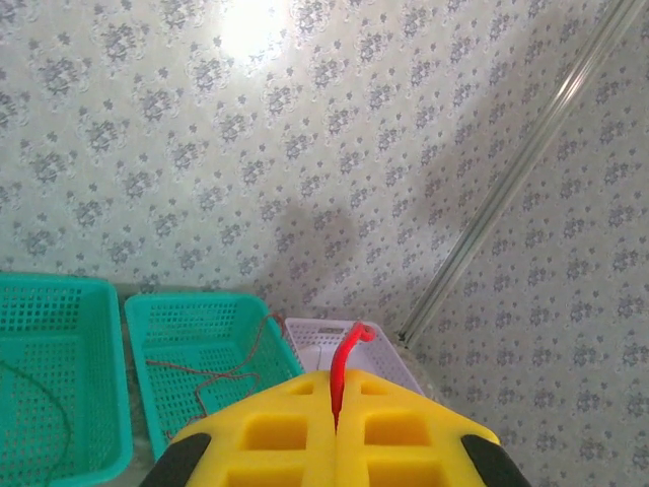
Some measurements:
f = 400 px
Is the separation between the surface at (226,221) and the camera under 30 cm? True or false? false
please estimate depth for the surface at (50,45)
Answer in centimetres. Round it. ~48 cm
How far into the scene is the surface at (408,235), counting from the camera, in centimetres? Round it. ~95 cm
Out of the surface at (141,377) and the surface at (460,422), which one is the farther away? the surface at (141,377)
